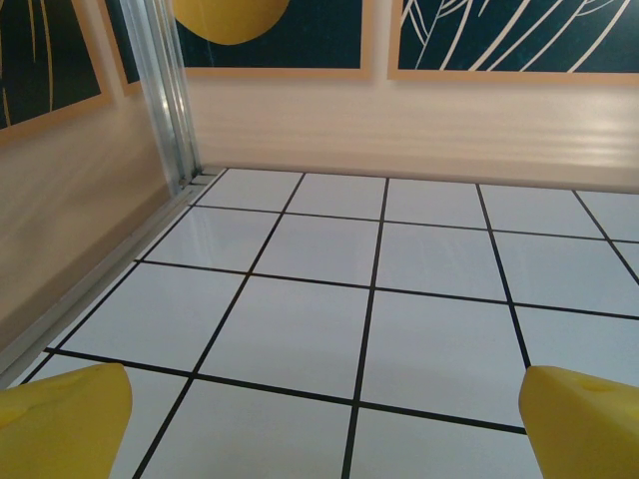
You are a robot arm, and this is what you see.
From the surface at (402,122) to the surface at (312,445) it is 0.37 meters.
From the surface at (346,367) to the surface at (41,84) it is 0.34 meters.
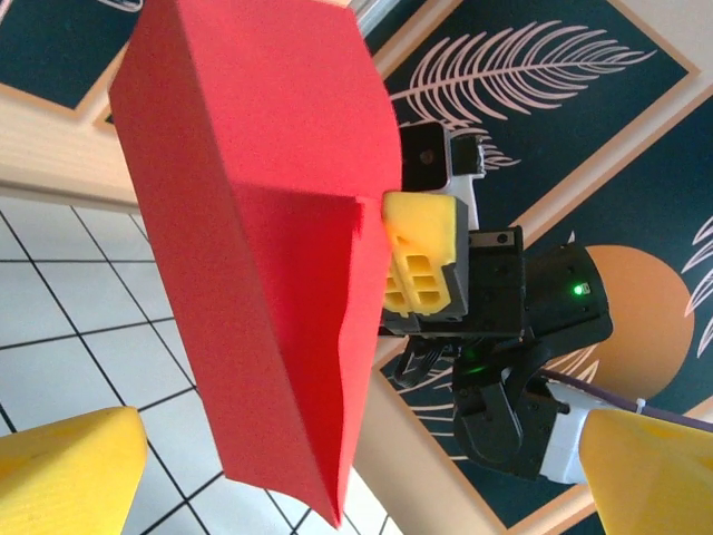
From the surface at (439,39) to the surface at (267,114) it is 0.65 meters.
From the surface at (108,447) to the surface at (500,319) it is 0.18 meters.
